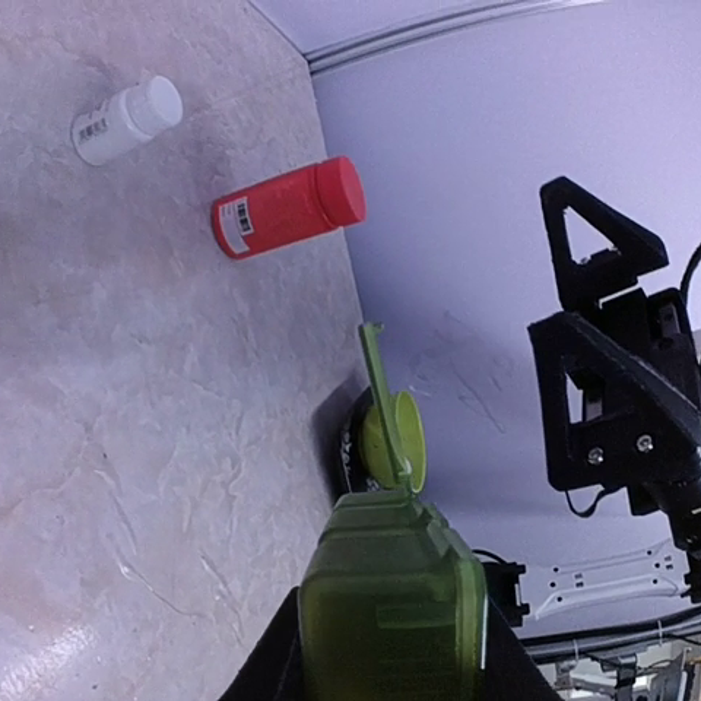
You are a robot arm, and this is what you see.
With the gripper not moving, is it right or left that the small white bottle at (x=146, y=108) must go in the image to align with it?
right
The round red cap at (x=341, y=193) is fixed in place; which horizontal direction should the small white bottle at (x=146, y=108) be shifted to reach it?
right
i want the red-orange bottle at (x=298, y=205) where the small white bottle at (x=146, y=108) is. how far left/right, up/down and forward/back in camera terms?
6.0 centimeters left, 2.0 centimeters up, 12.6 centimeters back
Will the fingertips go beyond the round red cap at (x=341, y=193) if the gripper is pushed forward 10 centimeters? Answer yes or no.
no
